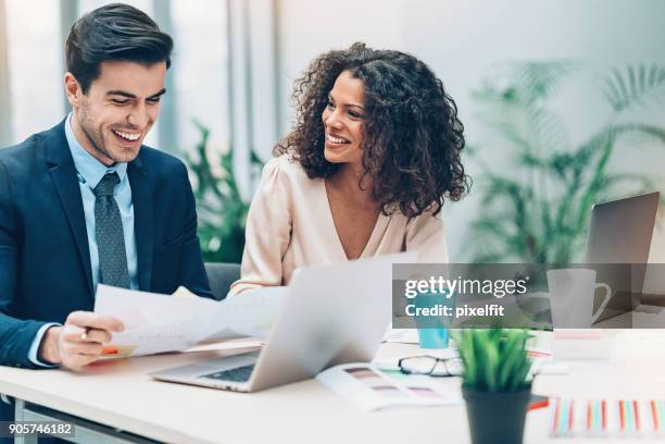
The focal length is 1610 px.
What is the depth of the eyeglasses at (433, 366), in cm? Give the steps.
Endpoints: (397, 362), (462, 368)
Actual span ≈ 8.3 cm
Apparent span = √((462 − 397)² + (368 − 362)²) = 65 px
Distance = focal length × actual span ÷ apparent span = 1610 × 8.3 ÷ 65 = 205.6 cm
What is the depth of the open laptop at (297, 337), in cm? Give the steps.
Endpoints: (152, 375), (391, 306)
Actual span ≈ 30.5 cm
Apparent span = √((391 − 152)² + (375 − 306)²) = 249 px
Distance = focal length × actual span ÷ apparent span = 1610 × 30.5 ÷ 249 = 197.2 cm
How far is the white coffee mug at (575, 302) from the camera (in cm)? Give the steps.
Endpoints: (548, 295), (611, 295)
Actual span ≈ 8.4 cm
Apparent span = 611 − 548 = 63 px
Distance = focal length × actual span ÷ apparent span = 1610 × 8.4 ÷ 63 = 214.7 cm
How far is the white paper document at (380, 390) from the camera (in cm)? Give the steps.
Endpoints: (328, 389), (457, 389)
Actual span ≈ 15.5 cm
Apparent span = 457 − 328 = 129 px
Distance = focal length × actual span ÷ apparent span = 1610 × 15.5 ÷ 129 = 193.4 cm
